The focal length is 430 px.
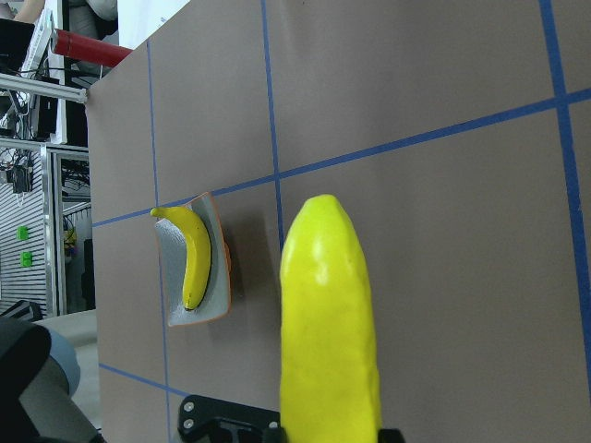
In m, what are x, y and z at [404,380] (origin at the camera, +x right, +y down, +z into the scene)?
(0.134, 0.197, 0.523)

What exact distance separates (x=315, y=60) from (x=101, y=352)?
1035 mm

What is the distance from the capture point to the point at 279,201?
682 millimetres

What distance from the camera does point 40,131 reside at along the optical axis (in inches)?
70.77

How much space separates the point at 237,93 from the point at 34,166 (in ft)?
4.703

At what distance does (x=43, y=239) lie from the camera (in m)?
1.694

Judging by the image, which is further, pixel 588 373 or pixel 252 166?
pixel 252 166

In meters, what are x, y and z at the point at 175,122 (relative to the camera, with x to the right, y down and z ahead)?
(-0.256, -0.209, 0.909)

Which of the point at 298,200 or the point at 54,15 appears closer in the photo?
the point at 298,200

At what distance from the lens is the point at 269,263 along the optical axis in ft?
2.298

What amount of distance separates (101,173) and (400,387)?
1018mm

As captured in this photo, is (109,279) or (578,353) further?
(109,279)

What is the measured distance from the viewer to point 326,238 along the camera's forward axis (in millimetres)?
156

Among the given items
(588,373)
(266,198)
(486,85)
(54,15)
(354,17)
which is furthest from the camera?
(54,15)

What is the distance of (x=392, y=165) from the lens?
0.534 metres

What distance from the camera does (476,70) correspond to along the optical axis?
0.459 metres

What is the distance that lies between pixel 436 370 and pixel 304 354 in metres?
0.403

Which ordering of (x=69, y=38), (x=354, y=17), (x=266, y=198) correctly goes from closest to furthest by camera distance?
(x=354, y=17), (x=266, y=198), (x=69, y=38)

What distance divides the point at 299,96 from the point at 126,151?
2.011 ft

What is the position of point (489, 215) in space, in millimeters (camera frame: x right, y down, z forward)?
(205, -5, 450)

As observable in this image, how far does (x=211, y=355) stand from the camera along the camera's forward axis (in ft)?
2.697

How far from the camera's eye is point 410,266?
1.696 feet

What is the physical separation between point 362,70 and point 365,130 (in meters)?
0.080
